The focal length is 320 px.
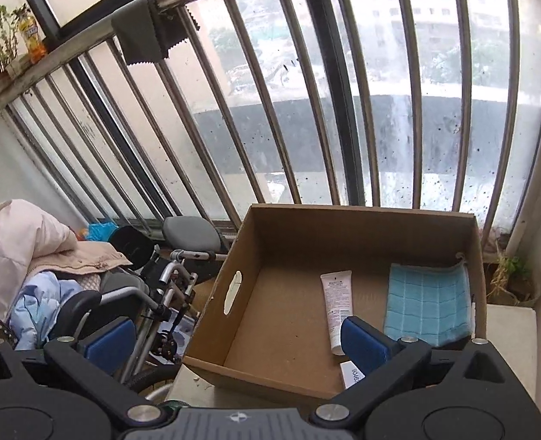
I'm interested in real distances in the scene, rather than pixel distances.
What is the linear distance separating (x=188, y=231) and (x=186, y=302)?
0.797ft

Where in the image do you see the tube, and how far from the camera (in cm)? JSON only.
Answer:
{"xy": [338, 298], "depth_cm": 46.6}

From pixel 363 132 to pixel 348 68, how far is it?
172mm

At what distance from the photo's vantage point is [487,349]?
0.072 m

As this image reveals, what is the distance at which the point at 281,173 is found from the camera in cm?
91.5

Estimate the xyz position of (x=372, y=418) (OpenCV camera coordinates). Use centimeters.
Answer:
(2.1, 3.8, 5.2)

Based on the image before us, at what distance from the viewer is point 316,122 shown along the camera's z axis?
752 millimetres

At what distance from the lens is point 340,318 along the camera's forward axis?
0.434 metres

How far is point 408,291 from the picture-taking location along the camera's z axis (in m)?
0.449

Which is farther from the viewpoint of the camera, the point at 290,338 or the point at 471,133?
the point at 471,133

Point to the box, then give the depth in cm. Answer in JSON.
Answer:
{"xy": [284, 319], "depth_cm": 49.2}

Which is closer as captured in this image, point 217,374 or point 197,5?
point 217,374

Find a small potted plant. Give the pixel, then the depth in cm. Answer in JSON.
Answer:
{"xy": [513, 275], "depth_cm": 77.6}

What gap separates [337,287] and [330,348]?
9.8 cm

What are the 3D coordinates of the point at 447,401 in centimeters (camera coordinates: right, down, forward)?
(4.0, 3.8, 5.4)

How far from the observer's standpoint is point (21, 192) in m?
1.246

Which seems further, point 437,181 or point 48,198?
point 48,198

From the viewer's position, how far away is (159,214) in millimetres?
1216

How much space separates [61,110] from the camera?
97.1cm

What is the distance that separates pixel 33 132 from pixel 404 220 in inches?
58.45
